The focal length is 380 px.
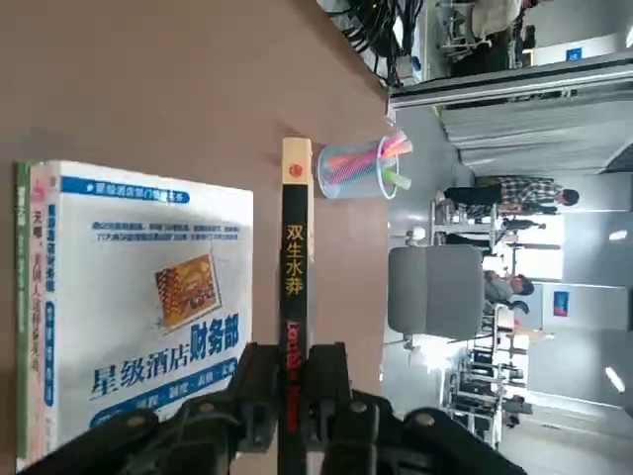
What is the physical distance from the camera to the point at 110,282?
0.774 feet

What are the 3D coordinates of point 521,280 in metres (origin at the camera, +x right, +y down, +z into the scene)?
(2.673, 0.515, 5.032)

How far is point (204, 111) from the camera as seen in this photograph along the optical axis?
36.3 centimetres

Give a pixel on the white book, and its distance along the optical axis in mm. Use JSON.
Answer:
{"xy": [147, 308], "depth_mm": 261}

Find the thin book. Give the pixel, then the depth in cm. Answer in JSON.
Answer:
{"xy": [293, 297], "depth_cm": 13.2}

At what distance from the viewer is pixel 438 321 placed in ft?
5.76

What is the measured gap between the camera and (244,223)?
34.8 centimetres

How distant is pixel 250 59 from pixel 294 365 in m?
0.39

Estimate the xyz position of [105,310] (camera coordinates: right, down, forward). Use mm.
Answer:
(-132, 42, 234)

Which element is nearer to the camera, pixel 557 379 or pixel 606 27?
pixel 606 27

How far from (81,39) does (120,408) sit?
9.83 inches

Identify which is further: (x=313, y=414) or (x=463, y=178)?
(x=463, y=178)

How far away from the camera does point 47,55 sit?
0.24m

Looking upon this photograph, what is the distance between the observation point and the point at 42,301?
218 mm

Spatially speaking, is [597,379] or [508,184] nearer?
[508,184]

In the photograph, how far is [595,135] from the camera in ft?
14.62

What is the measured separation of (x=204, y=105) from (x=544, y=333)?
6580 millimetres

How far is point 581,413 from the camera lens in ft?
18.62

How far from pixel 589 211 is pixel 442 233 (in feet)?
7.76
